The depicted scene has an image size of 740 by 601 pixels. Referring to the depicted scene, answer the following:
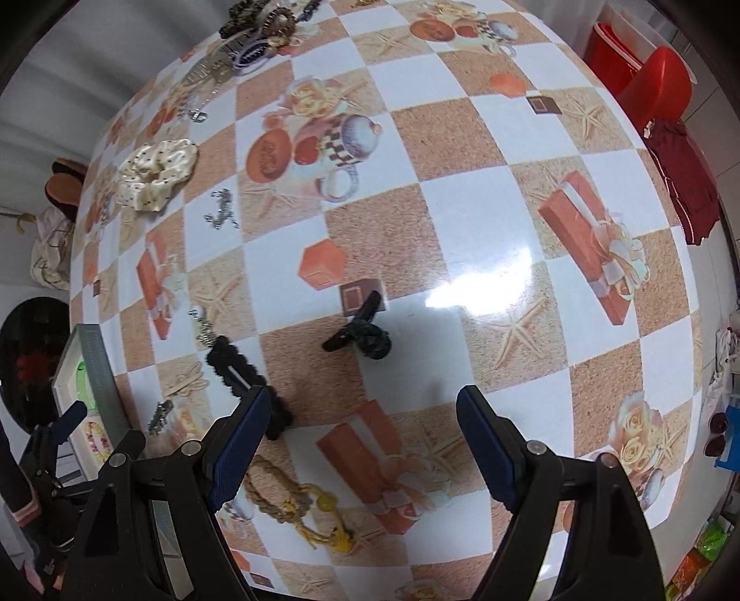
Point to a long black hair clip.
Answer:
(247, 378)

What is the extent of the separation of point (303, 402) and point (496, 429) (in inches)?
5.08

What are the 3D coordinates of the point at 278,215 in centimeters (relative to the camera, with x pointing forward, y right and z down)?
(18.5, -5.9, -7.1)

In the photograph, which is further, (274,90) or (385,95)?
(274,90)

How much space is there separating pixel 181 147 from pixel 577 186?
13.31 inches

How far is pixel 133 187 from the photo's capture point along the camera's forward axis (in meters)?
0.18

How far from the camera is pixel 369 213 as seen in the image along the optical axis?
6.69 inches

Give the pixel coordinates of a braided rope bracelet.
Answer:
[296, 499]

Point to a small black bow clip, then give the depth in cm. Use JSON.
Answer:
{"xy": [363, 331], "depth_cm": 15.8}

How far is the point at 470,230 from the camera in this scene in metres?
0.16

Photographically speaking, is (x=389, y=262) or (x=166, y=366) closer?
(x=389, y=262)

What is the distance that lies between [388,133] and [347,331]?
5.46 inches

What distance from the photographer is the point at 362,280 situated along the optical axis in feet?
0.56

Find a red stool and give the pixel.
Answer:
[647,73]

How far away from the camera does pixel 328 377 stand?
17.3 centimetres

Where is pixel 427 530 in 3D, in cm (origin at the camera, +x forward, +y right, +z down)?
(15.4, 4.6, 15.1)

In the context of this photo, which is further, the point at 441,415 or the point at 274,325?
the point at 274,325

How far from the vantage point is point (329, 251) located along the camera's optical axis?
175 millimetres

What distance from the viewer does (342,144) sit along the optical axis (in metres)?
0.18

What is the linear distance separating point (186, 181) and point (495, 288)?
0.904 ft

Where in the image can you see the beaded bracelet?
(98,439)

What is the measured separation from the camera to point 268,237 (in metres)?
0.19
